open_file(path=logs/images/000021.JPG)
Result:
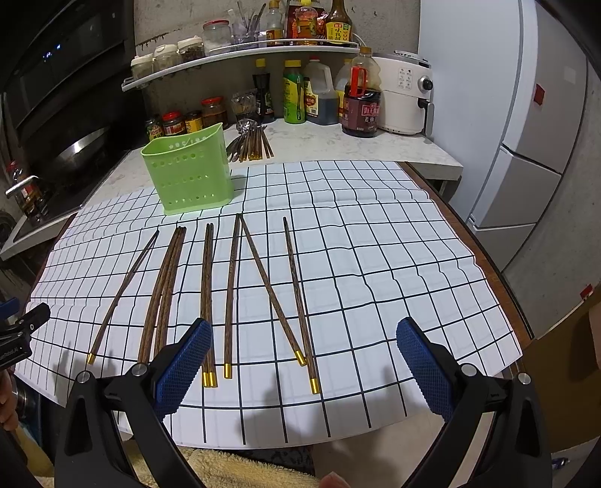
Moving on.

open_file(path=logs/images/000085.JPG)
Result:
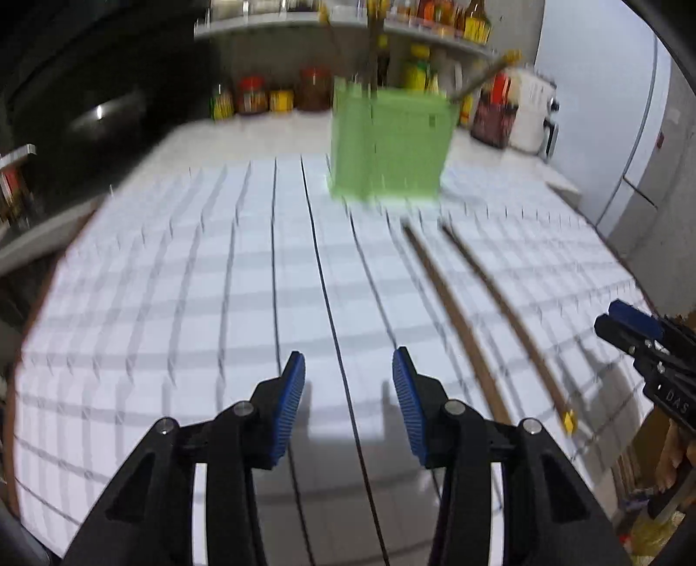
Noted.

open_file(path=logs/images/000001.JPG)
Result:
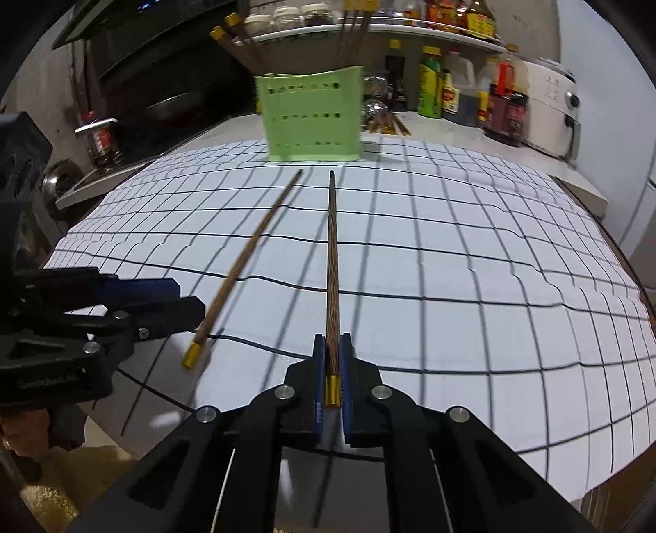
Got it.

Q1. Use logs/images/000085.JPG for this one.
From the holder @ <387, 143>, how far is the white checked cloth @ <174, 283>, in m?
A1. 0.251

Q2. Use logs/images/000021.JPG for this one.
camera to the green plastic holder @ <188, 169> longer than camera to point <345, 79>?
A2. Nope

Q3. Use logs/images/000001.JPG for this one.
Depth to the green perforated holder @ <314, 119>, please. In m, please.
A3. 0.281

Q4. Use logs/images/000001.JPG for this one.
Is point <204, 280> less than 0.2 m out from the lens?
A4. Yep

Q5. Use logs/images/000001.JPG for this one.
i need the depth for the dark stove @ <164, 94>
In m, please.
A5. 0.672

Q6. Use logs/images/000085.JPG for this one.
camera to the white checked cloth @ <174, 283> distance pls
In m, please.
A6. 0.197

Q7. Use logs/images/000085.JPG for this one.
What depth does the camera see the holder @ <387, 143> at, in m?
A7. 0.253

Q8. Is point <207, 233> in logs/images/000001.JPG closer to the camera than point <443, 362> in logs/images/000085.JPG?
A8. Nope

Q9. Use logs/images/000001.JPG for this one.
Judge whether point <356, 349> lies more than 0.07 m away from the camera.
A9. Yep

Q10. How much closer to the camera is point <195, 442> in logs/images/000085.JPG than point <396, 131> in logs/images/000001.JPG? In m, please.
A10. 0.379

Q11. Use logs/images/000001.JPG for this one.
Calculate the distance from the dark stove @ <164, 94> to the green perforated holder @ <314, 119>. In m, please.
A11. 0.982

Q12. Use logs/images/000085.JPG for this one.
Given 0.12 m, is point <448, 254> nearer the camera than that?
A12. Nope

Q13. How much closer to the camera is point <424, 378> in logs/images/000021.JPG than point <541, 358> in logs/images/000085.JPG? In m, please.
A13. 0.104

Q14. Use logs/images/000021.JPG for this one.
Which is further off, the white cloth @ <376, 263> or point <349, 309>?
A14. white cloth @ <376, 263>

